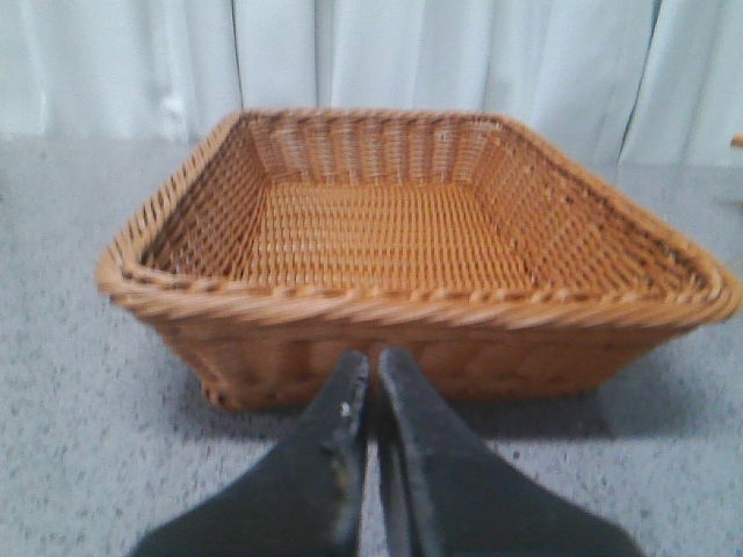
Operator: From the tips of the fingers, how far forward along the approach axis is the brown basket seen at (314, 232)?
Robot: 27.3 cm.
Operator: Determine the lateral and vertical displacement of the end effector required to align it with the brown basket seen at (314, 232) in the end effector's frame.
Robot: Left by 3.6 cm, down by 5.0 cm.
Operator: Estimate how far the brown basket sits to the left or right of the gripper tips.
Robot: Left by 3.6 cm.
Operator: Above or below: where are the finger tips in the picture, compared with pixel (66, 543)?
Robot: Above.
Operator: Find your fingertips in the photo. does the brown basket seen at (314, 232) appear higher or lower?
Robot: Higher.
